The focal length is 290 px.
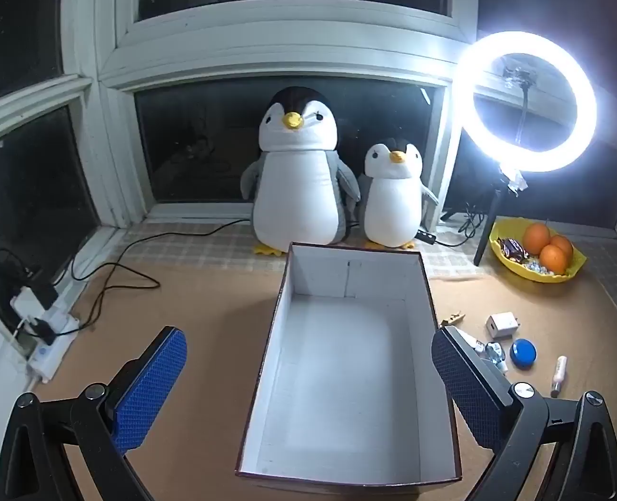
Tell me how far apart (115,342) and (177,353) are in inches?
15.41

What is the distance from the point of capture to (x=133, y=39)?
383 mm

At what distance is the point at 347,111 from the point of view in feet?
1.746

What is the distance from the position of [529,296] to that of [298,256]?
1.523 feet

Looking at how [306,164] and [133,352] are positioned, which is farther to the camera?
[306,164]

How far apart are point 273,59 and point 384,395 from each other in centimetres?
53.9

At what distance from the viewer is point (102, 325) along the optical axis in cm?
39.6

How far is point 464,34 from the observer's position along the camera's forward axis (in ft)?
1.198

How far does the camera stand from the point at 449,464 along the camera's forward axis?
19.0 cm

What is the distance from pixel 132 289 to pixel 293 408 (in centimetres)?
35.8

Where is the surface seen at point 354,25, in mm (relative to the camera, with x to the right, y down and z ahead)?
(76, -371, 378)

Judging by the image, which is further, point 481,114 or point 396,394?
point 481,114

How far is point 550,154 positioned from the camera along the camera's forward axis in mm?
364

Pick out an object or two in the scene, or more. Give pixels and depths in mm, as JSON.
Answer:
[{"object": "box", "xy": [353, 384], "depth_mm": 349}]

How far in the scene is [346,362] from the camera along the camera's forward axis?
1.232ft

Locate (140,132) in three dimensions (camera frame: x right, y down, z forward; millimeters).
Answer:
(-387, -271, 557)

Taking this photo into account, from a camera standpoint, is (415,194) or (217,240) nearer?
(415,194)

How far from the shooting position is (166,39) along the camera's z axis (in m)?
0.388
